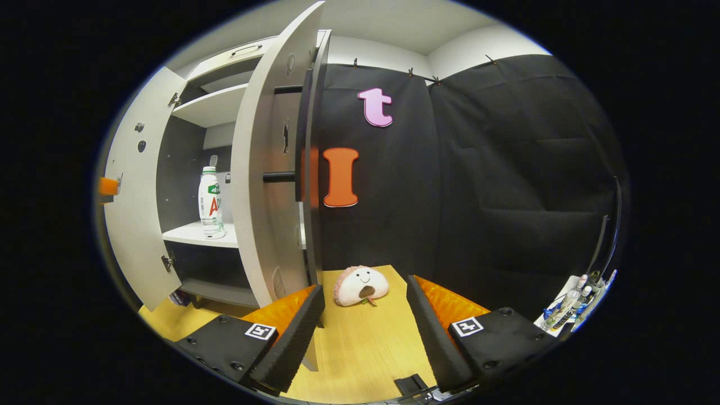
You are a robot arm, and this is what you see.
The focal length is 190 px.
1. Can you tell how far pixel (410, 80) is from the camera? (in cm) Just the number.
89.0
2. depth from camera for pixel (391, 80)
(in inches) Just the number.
34.0
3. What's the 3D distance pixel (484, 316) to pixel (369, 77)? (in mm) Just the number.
1238
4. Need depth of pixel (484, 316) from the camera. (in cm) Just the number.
6.0
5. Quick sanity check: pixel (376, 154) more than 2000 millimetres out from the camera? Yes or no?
no
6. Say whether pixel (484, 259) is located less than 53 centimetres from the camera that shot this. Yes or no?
no
